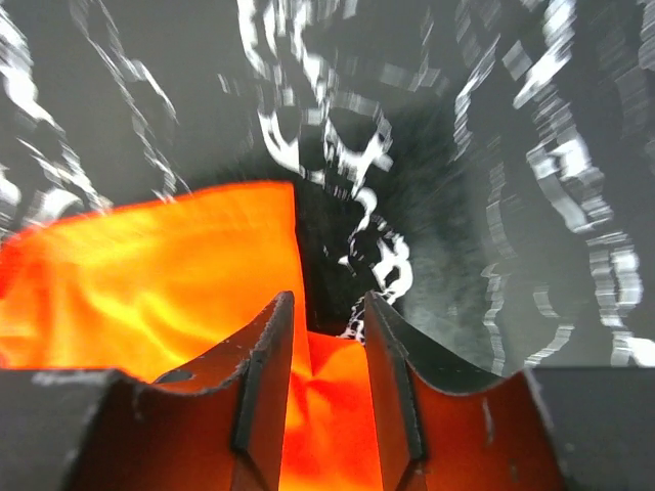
**Question:** Can you estimate how far the surface at (607, 253) is from the surface at (147, 312)? A rough figure will do. Reply in plain English.
**Answer:** approx 0.20 m

**Question:** Camera-to-surface at (147, 312) range? A rough figure will do. Reply in plain English.
**Answer:** 0.17 m from the camera.

**Question:** How far is the surface at (316, 368) from where the picture was taken? A rough figure will do. Reply in plain English.
**Answer:** That's 0.18 m.

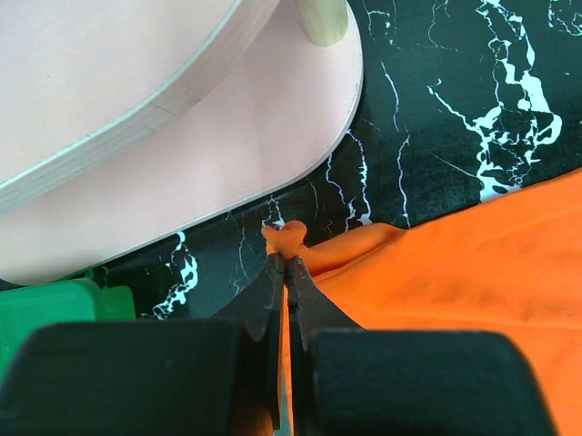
**Question:** Can you estimate how far the surface at (137, 177) is from the surface at (229, 248)? A rough figure will do. Reply in plain English.
**Answer:** approx 0.09 m

**Question:** Camera-to-surface at (137, 177) range? A rough figure will do. Reply in plain English.
**Answer:** 0.29 m from the camera.

**Question:** How far is the surface at (384, 303) from where the picture was taken? A rough figure will do. Reply in plain English.
**Answer:** That's 0.25 m.

